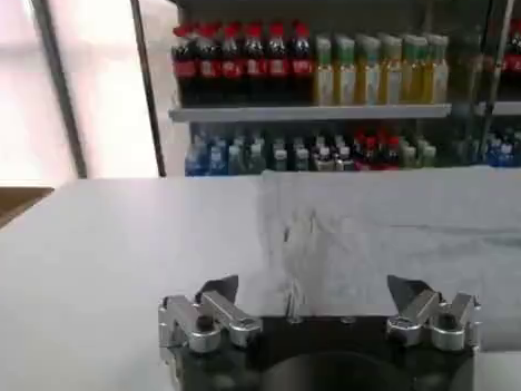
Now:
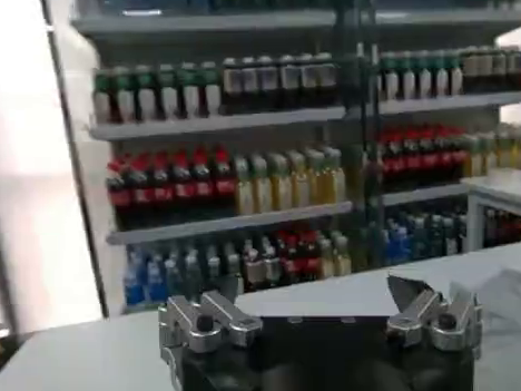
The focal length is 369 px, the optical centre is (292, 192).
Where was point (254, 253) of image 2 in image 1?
[326, 151]
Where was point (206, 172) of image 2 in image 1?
[282, 48]
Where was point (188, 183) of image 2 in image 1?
[261, 59]
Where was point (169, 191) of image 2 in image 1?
[239, 66]
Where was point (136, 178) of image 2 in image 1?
[203, 47]
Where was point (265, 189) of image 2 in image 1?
[348, 77]
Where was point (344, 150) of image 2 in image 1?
[453, 38]
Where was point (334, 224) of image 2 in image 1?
[421, 132]
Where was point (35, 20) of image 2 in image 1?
out of view
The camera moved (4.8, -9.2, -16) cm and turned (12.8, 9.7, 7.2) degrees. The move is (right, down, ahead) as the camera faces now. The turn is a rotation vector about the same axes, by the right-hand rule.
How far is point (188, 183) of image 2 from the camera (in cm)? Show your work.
In image 1: (261, 59)
Lens distortion: small
With the camera's turn undone = (261, 59) rotated by (-12.8, -9.7, -7.2) degrees = (189, 152)
Parallax in y = 152 - 183 = -31 px
Pixels from centre = 152 - 192 = -40 px
Depth = (focal length × move down - pixels from centre × move ahead) / parallax = (369 × (-9.2) - (-40) × (-16)) / (-31) = (-3394.8 - 640) / (-31) = -4034.8 / (-31) = 130.2 cm
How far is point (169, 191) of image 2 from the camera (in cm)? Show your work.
In image 1: (239, 66)
Lens distortion: small
With the camera's turn undone = (239, 66) rotated by (-12.8, -9.7, -7.2) degrees = (167, 161)
Parallax in y = 161 - 191 = -30 px
Pixels from centre = 161 - 192 = -31 px
Depth = (focal length × move down - pixels from centre × move ahead) / parallax = (369 × (-9.2) - (-31) × (-16)) / (-30) = (-3394.8 - 496) / (-30) = -3890.8 / (-30) = 129.7 cm
